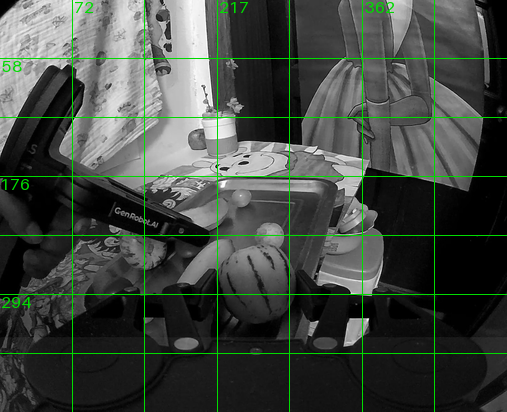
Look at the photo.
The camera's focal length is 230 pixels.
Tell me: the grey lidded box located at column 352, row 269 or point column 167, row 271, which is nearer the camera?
Point column 167, row 271.
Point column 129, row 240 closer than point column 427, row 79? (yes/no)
Yes.
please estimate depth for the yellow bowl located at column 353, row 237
57.3 cm.
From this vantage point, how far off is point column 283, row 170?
43.7 cm.
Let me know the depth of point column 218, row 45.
51.6 cm.
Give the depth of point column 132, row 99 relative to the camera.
44.4 cm.
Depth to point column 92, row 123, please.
39.9 cm.
